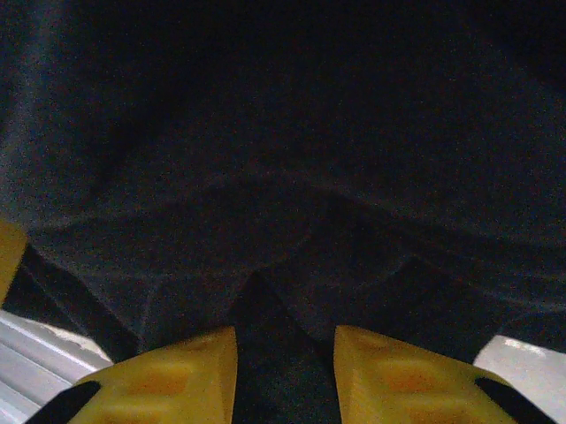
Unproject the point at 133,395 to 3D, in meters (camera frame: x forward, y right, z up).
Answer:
(0.061, -0.026, -0.033)

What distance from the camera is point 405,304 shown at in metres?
0.101

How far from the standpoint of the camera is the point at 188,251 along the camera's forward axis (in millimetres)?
79

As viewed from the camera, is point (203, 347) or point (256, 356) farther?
point (256, 356)

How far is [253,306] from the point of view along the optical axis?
101 millimetres

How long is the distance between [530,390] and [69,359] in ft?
0.710

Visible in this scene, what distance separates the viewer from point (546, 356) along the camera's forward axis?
0.341 feet

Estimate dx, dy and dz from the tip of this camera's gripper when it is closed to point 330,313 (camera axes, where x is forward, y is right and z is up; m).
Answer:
(0.009, 0.014, 0.006)

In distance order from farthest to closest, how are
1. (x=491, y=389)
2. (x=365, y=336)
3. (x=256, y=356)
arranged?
(x=256, y=356), (x=365, y=336), (x=491, y=389)

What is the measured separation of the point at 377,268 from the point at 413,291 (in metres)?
0.018

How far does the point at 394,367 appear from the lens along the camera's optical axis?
0.071 meters

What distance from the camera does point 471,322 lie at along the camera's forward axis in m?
0.097

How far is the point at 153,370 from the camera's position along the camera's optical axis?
71 mm

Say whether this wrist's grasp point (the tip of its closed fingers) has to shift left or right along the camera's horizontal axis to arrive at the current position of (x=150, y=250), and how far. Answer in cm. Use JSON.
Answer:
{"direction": "left", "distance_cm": 3.0}

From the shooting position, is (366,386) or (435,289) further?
(435,289)

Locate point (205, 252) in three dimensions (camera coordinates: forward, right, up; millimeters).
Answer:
(80, -17, -9)

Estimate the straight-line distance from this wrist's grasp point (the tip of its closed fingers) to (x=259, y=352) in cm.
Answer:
1.5

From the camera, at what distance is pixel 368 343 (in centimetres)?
7.9

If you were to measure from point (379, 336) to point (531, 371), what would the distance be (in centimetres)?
6.3

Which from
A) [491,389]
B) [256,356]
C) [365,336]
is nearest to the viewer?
[491,389]

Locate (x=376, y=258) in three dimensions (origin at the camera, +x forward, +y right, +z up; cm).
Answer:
(9.2, 2.6, -1.2)

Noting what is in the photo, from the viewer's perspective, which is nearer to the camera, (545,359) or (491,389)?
(491,389)

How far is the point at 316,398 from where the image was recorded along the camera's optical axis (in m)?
0.107

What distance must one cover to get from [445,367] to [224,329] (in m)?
0.050

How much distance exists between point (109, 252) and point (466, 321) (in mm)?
96

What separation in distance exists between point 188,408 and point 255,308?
0.046 metres
